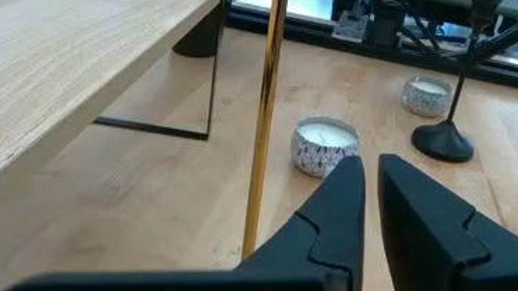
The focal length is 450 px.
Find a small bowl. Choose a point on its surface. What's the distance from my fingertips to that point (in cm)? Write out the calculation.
Where the fingertips would meet: at (366, 171), depth ≈ 11.0 cm
Small bowl: at (425, 101), depth ≈ 56.1 cm
Ahead = object depth - fingertip depth = 56.1 - 11.0 = 45.1 cm
Right of the fingertips ≈ 11.5 cm
Down from the fingertips ≈ -0.7 cm
Total distance = √(ahead² + right² + down²) = √(45.1² + 11.5² + (-0.7)²) = 46.5 cm
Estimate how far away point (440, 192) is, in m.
0.083
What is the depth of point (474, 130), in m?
0.553
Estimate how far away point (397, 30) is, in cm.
74.1
